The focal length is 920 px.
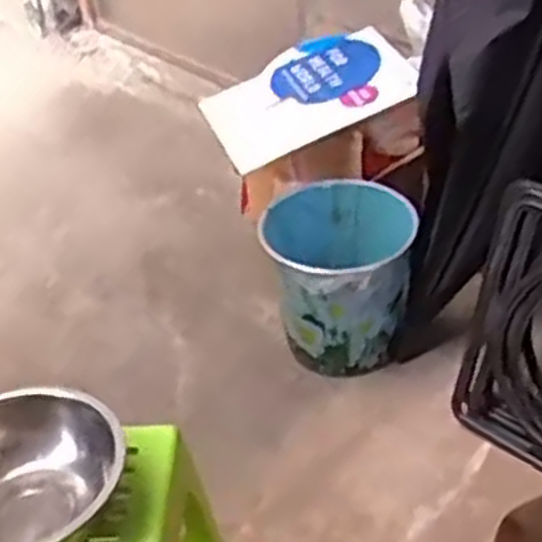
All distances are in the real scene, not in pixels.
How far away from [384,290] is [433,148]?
0.196 metres

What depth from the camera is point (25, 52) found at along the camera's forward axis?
2.165 meters

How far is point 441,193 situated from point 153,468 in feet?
1.759

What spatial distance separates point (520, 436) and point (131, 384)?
1.922 ft

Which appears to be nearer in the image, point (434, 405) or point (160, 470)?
point (160, 470)

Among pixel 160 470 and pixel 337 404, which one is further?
pixel 337 404

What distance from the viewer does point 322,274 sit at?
118.6 cm

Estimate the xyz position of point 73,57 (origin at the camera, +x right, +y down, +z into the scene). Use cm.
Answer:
(-44.4, -47.7, 210.8)

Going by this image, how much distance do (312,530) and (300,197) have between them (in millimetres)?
465

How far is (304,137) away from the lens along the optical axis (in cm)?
129.6

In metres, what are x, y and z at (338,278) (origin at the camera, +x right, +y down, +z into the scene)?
(0.088, 0.012, 1.184)

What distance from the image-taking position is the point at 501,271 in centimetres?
110.0

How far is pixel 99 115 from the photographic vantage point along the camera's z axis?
200.9 cm

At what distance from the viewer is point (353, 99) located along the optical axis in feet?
4.313

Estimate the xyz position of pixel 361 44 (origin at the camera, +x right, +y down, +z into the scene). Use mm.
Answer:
(133, -329, 1370)

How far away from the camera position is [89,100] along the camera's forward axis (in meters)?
2.028

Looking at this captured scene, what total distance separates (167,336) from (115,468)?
0.590 m

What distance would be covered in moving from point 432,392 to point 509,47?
481mm

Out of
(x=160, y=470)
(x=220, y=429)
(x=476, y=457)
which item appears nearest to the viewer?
(x=160, y=470)

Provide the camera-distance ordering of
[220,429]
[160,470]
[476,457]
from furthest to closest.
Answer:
[220,429] → [476,457] → [160,470]

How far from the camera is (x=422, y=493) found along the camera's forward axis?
1.151m

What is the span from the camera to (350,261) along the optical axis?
1301 mm
